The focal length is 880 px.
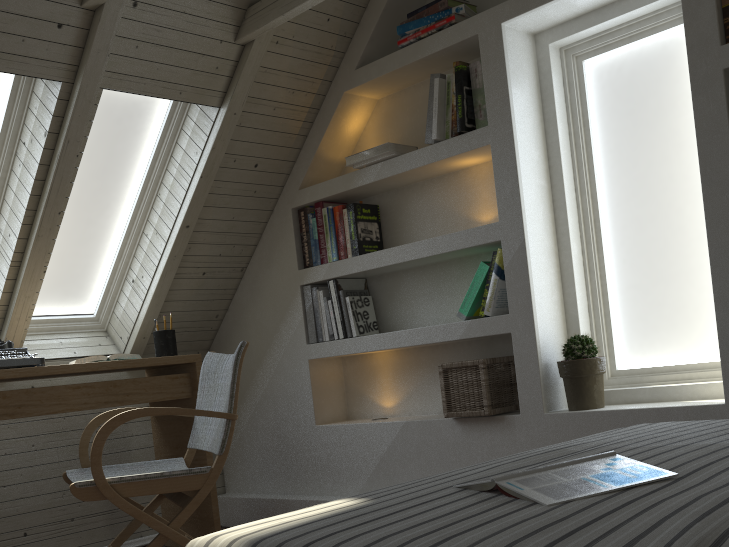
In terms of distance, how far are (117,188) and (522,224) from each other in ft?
5.47

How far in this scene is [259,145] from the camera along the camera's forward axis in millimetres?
3618

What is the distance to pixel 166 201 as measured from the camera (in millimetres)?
3617

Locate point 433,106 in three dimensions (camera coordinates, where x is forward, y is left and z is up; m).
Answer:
(3.28, -0.25, 0.59)

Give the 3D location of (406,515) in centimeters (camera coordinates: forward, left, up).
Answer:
(120, -6, -34)

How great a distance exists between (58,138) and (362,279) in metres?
1.37

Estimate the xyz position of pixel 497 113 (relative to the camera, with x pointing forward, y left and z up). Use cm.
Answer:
(311, -45, 54)

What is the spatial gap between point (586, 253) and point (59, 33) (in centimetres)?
190

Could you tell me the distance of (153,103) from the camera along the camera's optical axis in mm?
3497

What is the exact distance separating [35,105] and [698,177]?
7.32 feet

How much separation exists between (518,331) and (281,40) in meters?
1.38

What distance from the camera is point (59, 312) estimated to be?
3845 millimetres

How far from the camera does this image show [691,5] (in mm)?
2663

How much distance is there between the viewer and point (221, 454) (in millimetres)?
2461

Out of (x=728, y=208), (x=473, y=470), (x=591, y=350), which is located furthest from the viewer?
(x=591, y=350)

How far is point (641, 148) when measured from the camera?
3141 millimetres

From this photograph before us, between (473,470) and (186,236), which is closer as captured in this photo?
(473,470)

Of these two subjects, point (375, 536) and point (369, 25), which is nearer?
point (375, 536)

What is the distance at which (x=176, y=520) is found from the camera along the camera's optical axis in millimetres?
2388

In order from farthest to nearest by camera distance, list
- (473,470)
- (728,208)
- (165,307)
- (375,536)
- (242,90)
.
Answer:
(165,307)
(242,90)
(728,208)
(473,470)
(375,536)

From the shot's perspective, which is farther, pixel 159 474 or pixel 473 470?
pixel 159 474

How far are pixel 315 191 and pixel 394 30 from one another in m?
0.70

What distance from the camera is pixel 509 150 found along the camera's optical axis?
3.08 m
